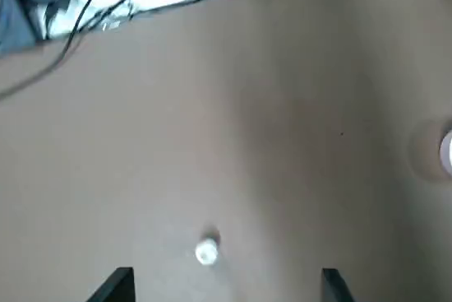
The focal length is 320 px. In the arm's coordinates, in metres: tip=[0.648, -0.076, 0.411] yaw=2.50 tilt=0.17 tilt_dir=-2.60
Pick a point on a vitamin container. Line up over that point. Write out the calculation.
Vitamin container: at (205, 251)
Going straight down, the gripper lands at: (231, 205)
Gap right in the image: about -0.041 m
Gap up in the image: about -0.071 m
Image right, in the arm's axes = (cos(yaw), sin(yaw)) = (cos(2.50), sin(2.50)) = (-0.801, 0.598)
Image up, in the arm's axes = (-sin(yaw), cos(yaw)) = (-0.598, -0.801)
Move = gap right * image right + gap up * image up = -0.041 * (-0.801, 0.598) + (-0.071) * (-0.598, -0.801) = (0.075, 0.032) m
New position = tip + move = (0.648, -0.076) + (0.075, 0.032) = (0.723, -0.044) m
Distance to move = sqrt(0.075^2 + 0.032^2) = 0.082 m
Lined up already (within 0.02 m)? 0.082 >= 0.02, so no
